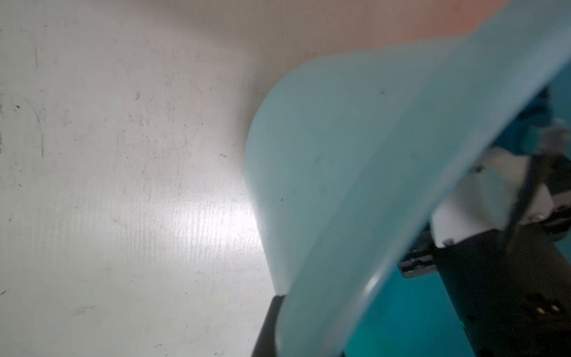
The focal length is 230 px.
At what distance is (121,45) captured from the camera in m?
0.18

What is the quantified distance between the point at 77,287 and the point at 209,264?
0.371 ft

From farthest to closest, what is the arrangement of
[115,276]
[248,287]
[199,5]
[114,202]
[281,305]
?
[248,287]
[115,276]
[114,202]
[199,5]
[281,305]

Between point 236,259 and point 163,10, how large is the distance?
0.746ft

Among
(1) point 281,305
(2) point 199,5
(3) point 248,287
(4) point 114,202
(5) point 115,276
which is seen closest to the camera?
(1) point 281,305

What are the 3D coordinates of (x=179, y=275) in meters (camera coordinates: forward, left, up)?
(0.253, 0.111, -0.096)

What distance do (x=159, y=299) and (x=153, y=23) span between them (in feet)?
0.80

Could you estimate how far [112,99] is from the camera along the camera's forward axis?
0.619 ft

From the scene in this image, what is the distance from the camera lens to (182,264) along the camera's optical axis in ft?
0.82

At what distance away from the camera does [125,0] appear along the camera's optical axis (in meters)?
0.17

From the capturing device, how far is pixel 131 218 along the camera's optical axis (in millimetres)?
221

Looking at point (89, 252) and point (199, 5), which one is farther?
point (89, 252)

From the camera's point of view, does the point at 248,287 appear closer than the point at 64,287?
No

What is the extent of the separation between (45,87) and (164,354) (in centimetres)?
27.2

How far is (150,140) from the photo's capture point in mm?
205

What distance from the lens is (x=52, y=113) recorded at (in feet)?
0.59

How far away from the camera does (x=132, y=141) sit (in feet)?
0.66

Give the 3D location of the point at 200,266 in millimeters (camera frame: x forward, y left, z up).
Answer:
(258, 91, -90)

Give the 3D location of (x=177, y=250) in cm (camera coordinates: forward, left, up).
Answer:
(24.4, 10.8, -6.9)

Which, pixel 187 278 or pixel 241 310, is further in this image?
pixel 241 310

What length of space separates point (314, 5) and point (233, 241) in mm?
237

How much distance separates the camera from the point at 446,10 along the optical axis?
0.851 ft

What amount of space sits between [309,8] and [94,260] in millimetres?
293
